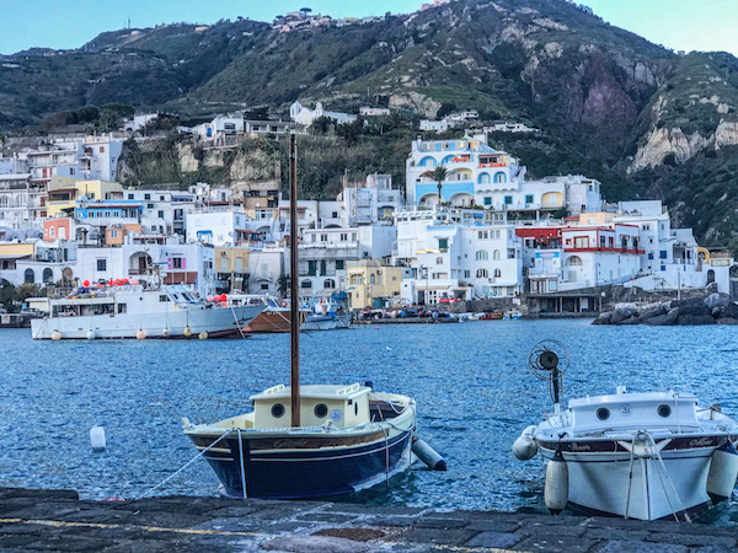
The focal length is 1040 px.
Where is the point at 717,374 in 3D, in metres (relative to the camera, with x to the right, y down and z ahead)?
(13.28, 3.72, 39.69)

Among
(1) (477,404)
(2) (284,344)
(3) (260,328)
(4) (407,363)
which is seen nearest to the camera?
(1) (477,404)

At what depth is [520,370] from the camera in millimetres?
41250

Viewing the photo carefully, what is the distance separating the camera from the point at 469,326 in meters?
78.7

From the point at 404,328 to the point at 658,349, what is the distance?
2810 cm

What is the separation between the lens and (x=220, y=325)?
232 feet

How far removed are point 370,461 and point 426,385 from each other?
61.4 feet

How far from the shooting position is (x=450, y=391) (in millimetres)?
34688

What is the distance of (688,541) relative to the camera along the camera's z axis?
10.0 m

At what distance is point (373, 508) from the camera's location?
39.3ft

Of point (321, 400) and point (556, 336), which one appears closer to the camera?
point (321, 400)

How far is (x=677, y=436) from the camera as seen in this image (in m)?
15.5

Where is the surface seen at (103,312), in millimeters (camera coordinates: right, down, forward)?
(-18140, 2483, 71312)

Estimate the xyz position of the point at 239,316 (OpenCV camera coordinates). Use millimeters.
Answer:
(-8982, 2767, 72125)

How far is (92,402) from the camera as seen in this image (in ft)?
110

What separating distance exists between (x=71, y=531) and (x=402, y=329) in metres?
66.1

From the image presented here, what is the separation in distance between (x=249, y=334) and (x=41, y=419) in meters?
44.0

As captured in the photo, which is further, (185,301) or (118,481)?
(185,301)

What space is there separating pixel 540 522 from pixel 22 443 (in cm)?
1782

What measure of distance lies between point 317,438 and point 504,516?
19.8 feet

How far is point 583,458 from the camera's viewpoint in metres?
15.9

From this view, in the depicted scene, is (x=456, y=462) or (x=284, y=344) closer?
(x=456, y=462)

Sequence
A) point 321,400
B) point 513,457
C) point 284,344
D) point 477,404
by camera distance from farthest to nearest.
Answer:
point 284,344
point 477,404
point 513,457
point 321,400
